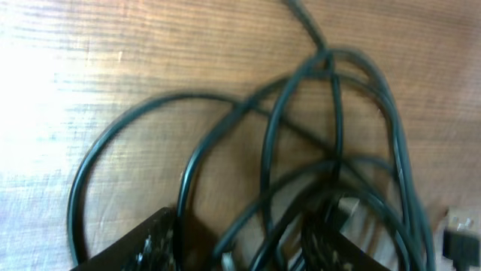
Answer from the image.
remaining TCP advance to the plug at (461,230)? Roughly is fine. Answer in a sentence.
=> To be level with the plug at (461,230), the gripper must still advance 4 cm.
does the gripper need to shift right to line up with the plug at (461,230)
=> yes
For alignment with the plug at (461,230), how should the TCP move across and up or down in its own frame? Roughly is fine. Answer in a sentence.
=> The in-plane displacement from the gripper axis to the plug at (461,230) amounts to 14 cm right and 5 cm down.
